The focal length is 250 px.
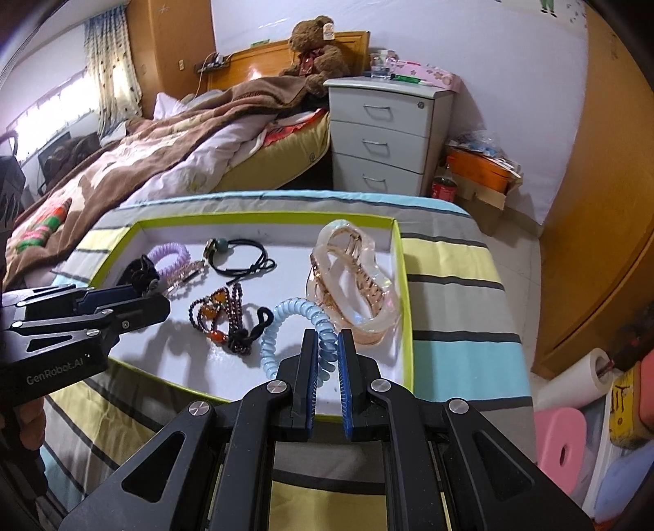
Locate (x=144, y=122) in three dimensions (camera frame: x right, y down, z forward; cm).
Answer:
(-137.2, -115.6, 127.1)

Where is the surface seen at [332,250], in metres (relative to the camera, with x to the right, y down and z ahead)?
(0.005, -0.016, 0.171)

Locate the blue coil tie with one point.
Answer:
[298, 327]

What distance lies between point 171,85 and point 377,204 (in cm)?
217.2

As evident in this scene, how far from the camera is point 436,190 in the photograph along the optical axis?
88.9 cm

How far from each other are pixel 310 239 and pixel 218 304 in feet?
0.320

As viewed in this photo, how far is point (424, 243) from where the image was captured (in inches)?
8.80

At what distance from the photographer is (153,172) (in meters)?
0.550

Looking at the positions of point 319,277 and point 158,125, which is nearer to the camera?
point 319,277

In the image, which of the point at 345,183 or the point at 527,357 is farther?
the point at 345,183

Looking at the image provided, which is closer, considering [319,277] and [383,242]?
[319,277]

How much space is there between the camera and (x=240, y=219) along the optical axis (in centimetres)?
21.8

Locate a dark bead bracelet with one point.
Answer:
(220,311)

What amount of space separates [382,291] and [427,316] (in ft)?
0.172

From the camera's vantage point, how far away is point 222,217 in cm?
21.7

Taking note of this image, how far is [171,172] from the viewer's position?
51.3cm

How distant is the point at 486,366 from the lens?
141 mm

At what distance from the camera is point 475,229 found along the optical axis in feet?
0.778

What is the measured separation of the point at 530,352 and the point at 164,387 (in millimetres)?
941
